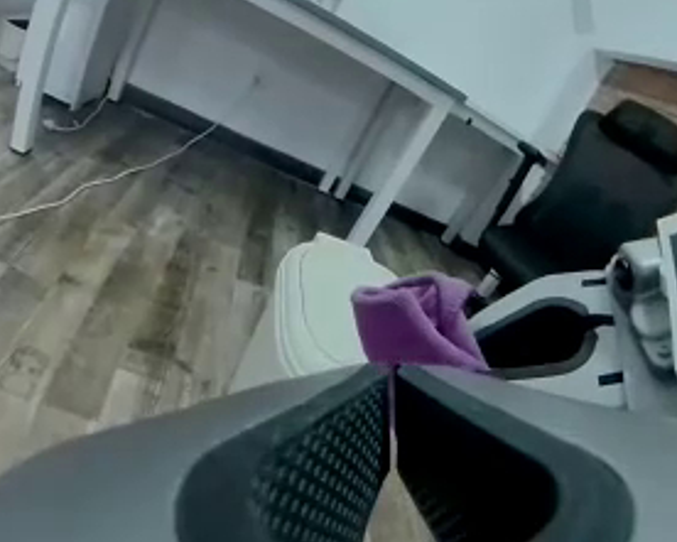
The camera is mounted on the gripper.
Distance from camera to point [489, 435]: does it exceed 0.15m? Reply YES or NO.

NO

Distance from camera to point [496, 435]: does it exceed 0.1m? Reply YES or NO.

NO

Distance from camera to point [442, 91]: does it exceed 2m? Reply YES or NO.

NO

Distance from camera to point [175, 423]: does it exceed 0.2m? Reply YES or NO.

NO

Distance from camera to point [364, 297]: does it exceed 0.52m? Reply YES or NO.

NO

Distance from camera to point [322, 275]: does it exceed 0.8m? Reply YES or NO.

NO

